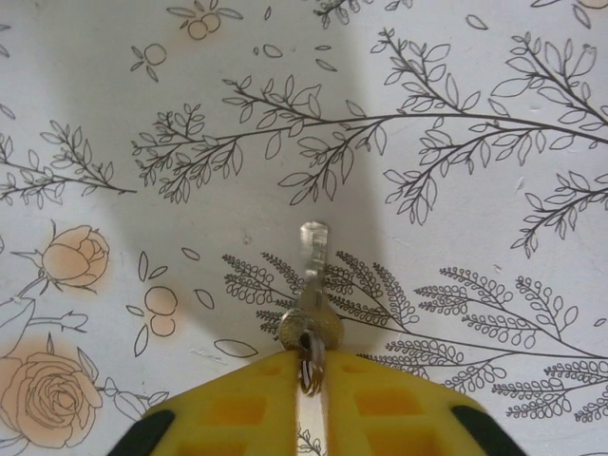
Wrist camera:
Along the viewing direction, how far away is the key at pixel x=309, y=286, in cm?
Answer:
about 9 cm
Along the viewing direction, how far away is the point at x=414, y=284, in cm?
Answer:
about 9 cm
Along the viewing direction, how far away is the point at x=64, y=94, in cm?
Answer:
about 10 cm
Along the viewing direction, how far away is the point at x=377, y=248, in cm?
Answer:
about 9 cm
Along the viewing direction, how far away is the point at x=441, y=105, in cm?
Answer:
about 9 cm
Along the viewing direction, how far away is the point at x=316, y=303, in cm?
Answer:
about 9 cm
